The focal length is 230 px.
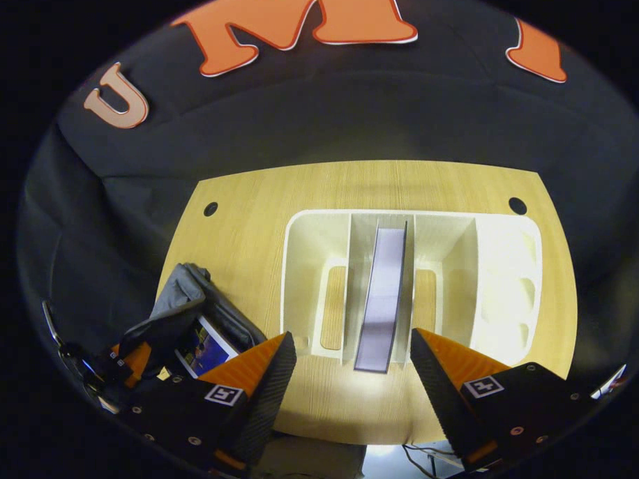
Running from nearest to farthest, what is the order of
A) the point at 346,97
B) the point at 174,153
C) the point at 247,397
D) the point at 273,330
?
the point at 247,397
the point at 346,97
the point at 273,330
the point at 174,153

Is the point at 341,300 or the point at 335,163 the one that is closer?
the point at 341,300

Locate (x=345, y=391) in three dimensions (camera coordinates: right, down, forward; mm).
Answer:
(39, 318, 323)

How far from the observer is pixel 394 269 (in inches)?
7.45

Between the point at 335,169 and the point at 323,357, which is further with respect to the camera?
the point at 335,169

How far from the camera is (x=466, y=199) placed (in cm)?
43.9

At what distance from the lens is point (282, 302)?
0.937ft

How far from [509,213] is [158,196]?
1108 mm

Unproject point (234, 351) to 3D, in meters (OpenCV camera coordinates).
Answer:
(-0.173, 0.245, 0.367)

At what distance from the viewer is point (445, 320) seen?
32.1cm

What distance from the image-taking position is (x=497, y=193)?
422mm

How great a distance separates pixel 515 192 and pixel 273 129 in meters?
0.636

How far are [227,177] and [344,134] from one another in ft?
1.497

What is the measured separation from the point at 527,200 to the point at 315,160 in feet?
1.961

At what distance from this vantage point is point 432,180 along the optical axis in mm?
487

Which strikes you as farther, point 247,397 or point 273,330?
point 273,330

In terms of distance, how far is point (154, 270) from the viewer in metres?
1.028

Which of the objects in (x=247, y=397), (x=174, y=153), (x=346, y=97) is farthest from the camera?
(x=174, y=153)

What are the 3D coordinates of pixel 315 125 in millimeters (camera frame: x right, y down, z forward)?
(-15, -289, 444)

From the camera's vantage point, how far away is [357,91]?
33.2 cm

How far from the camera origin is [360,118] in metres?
0.404

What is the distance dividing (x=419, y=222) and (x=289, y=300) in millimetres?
215

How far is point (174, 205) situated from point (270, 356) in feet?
2.857
